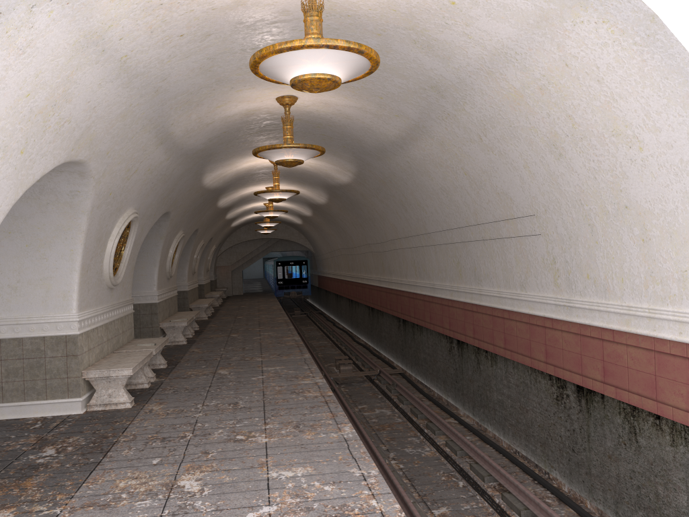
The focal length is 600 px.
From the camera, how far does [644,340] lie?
5311 millimetres

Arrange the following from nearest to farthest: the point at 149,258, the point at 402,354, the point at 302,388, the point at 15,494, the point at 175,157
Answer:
the point at 15,494 → the point at 302,388 → the point at 175,157 → the point at 149,258 → the point at 402,354

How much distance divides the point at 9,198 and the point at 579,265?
17.7 ft

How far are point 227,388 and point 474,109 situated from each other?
504 cm

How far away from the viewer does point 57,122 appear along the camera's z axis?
4.94 meters

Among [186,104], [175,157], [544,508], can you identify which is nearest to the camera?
[544,508]

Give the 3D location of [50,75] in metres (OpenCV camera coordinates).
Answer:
(-2.12, -1.32, 4.30)

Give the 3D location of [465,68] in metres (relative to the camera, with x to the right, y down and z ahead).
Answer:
(1.18, -1.85, 5.82)

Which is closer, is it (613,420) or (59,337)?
(613,420)

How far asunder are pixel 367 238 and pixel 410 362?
4.23 meters

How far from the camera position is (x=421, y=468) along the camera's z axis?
8141 millimetres

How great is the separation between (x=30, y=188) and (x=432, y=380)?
27.6 ft

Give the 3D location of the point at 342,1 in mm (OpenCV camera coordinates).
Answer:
(-21, -2238, 5203)

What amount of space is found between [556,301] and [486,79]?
265 centimetres

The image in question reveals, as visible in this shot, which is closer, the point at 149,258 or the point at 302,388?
the point at 302,388

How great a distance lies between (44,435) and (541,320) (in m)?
5.78

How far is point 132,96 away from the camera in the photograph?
5821 mm

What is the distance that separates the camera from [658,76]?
411 centimetres

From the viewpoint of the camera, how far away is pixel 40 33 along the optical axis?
381cm

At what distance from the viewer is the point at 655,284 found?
510 cm

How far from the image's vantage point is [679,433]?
5.05 m

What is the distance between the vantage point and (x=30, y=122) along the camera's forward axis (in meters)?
4.52

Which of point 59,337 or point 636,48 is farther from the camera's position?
point 59,337
